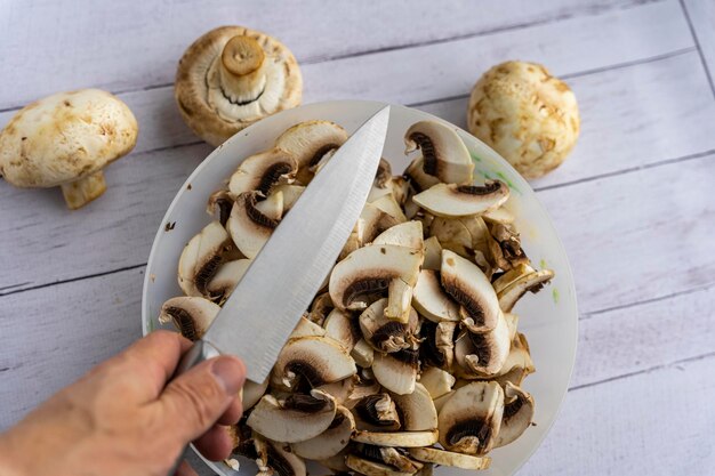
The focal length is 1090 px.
What's the 3D distance the mushroom cap at (223, 105) to the kitchen knife at (294, 259), in cm? No need to be exact. -> 13
distance camera the mushroom stem at (242, 69)
(Unit: cm) No need to be exact. -> 60
Of the kitchen knife and the mushroom cap at (223, 105), which has the smaller depth? -> kitchen knife
From the camera's point of view, is the whole white mushroom at (524, 117) more than 32 cm away? Return a boolean. -> True
How far into the scene is pixel (347, 155), counting from the camera, in cm? No need to be exact. -> 56
Depth of pixel (714, 388) from the viewer, in cm? No need to be exact. -> 65
